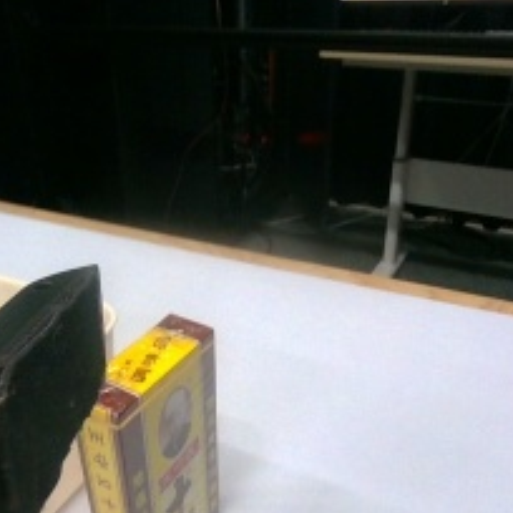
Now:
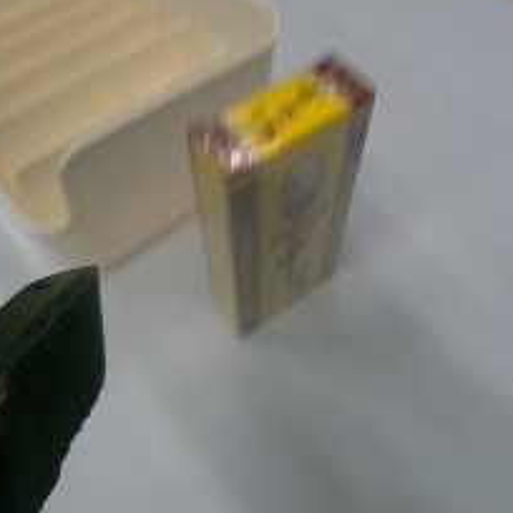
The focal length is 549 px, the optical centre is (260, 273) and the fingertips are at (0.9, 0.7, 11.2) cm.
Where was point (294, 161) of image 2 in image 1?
[167, 392]
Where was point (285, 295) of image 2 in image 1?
out of view
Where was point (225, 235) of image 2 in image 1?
[117, 485]
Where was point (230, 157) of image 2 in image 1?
[113, 400]
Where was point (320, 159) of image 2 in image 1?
[186, 391]
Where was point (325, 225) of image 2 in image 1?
[202, 462]
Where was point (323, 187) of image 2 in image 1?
[192, 419]
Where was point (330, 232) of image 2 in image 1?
[207, 470]
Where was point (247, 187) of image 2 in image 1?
[133, 421]
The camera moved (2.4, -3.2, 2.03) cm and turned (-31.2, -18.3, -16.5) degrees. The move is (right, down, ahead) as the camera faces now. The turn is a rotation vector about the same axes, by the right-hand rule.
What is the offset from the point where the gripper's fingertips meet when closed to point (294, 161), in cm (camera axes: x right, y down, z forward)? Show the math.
In image 1: (167, 392)
Lens distortion: small
With the camera's turn undone = (167, 392) rotated by (31.2, 18.3, 16.5) degrees = (360, 80)
Parallax in y = 80 - 161 = -81 px
Pixels from centre = 80 - 273 = -193 px
Depth = (focal length * move down - pixels from centre * move ahead) / parallax = (549 * (-3.2) - (-193) * 2.03) / (-81) = (-1756.8 - (-391.79)) / (-81) = -1365.01 / (-81) = 16.9 cm
Right of the camera = (x - centre x) * depth / focal length = (294 - 260) * 16.9 / 549 = 1.0 cm
Down from the camera = (y - centre y) * depth / focal length = (161 - 273) * 16.9 / 549 = -3.4 cm
From the fingertips = (right, down, depth) - fingertips = (1.0, -3.4, 16.9) - (0.9, 0.7, 11.2) = (0.1, -4.1, 5.7) cm
Between the fingers? no
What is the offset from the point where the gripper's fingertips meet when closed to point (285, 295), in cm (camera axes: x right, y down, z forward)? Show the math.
In image 1: out of view, so can't triangulate
Depth by eye ≈ 25.7 cm
Right of the camera = (x - centre x) * depth / focal length = (285 - 260) * 25.7 / 549 = 1.2 cm
Down from the camera = (y - centre y) * depth / focal length = (295 - 273) * 25.7 / 549 = 1.0 cm
From the fingertips = (right, down, depth) - fingertips = (1.2, 1.0, 25.7) - (0.9, 0.7, 11.2) = (0.3, 0.3, 14.5) cm
Between the fingers? no
